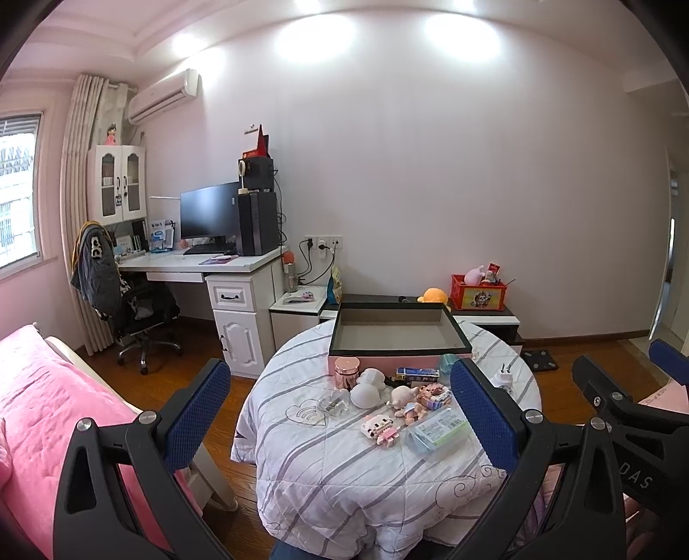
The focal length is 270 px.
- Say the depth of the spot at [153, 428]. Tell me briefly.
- Depth: 0.06 m.
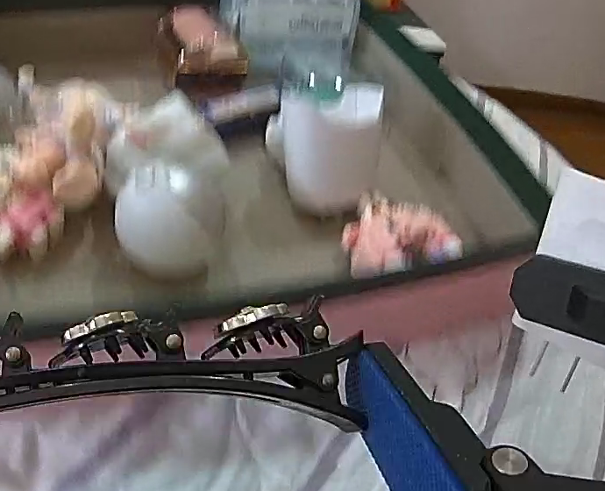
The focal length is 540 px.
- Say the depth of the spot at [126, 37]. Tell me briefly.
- Depth: 0.31 m.
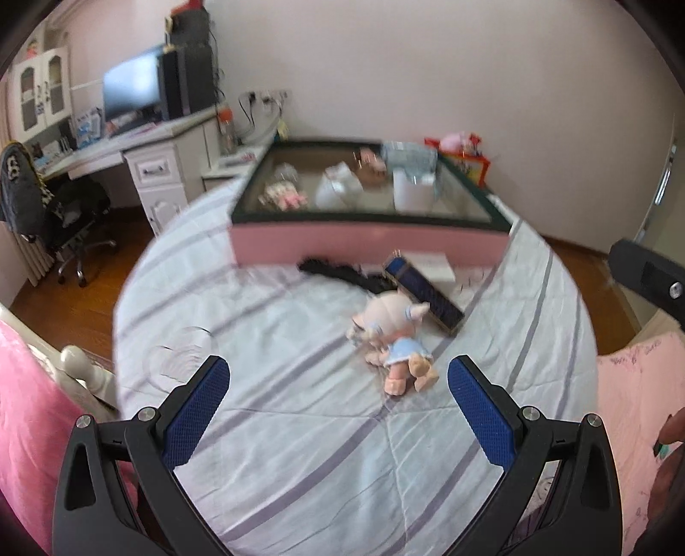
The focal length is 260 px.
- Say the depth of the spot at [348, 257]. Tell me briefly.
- Depth: 0.25 m.
